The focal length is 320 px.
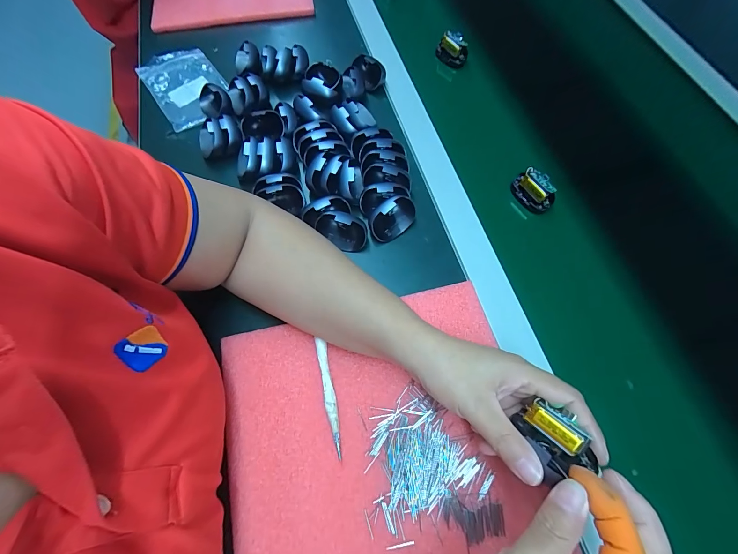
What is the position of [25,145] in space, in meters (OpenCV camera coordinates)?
(-0.168, -0.064, 0.158)

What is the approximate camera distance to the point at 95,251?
17.4 cm

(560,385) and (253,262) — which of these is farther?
(253,262)

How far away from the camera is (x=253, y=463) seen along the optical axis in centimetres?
27.8

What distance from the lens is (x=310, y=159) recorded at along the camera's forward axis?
0.394 metres

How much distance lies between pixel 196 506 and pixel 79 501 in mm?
67

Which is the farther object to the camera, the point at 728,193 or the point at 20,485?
the point at 728,193

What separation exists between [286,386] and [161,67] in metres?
0.508

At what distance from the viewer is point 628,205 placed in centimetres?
61.1

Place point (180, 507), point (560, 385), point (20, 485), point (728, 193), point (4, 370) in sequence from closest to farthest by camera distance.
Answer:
point (4, 370) < point (20, 485) < point (180, 507) < point (560, 385) < point (728, 193)

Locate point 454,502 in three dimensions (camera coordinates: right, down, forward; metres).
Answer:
(0.070, 0.185, 0.266)

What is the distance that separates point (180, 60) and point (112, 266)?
18.26 inches

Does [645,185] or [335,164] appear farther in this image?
[645,185]

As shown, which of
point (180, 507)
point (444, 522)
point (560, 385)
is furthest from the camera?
point (444, 522)

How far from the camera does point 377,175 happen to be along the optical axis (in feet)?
1.294

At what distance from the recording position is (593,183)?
62.9 cm

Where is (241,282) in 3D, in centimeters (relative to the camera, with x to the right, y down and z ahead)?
(-11.9, 0.5, 30.3)

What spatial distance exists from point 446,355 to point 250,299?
0.634ft

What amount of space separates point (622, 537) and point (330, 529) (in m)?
0.197

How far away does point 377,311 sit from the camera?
0.272m

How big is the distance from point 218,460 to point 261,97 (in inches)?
17.24

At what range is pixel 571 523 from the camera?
18.1cm

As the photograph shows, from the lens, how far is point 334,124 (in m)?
0.419
